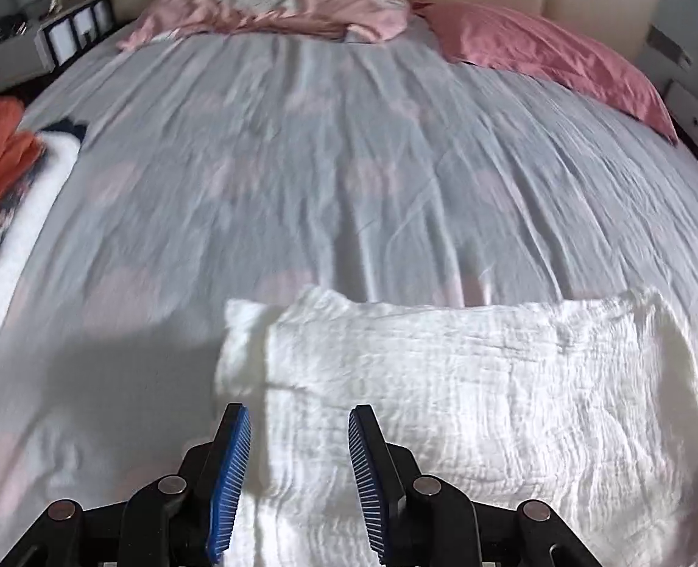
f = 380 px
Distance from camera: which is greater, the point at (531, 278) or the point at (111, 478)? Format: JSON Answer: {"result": "point at (531, 278)"}
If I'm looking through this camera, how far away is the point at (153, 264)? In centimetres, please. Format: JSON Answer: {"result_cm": 30.3}
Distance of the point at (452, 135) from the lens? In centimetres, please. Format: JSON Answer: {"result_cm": 43.7}
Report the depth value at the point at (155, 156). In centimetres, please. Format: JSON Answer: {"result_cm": 39.7}
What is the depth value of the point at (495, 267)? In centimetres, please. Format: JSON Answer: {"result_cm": 32.1}
